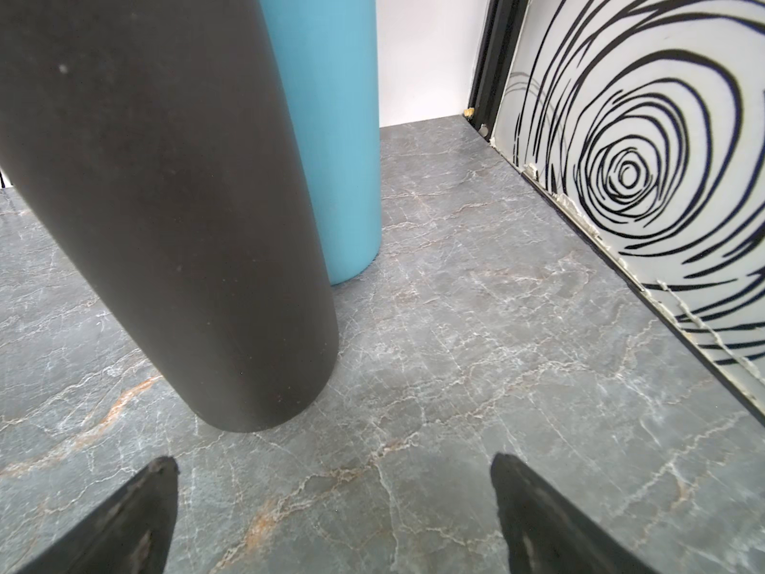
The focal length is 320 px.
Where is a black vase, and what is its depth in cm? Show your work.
Pixel: (163, 224)
Endpoints: (52, 236), (276, 64)
Span in the image = sqrt((276 - 52)**2 + (236 - 64)**2) = 282 px
True span ~ 8.3 cm
Distance = focal length * true span / span in the image = 320 * 8.3 / 282 = 9.4 cm
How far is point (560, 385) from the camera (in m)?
0.184
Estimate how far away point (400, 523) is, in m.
0.149
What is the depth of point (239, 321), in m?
0.125
